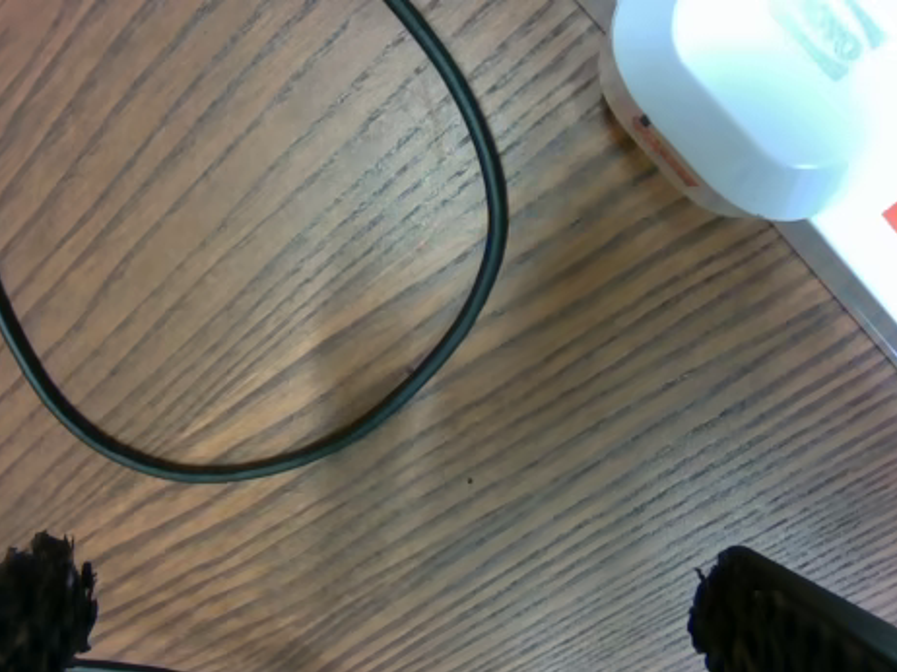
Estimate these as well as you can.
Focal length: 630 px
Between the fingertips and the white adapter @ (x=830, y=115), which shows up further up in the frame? In the frame, the white adapter @ (x=830, y=115) appears further up.
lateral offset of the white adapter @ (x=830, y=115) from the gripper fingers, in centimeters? That's 6.4 cm right.
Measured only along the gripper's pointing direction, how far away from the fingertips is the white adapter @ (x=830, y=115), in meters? Roughly 0.029 m.
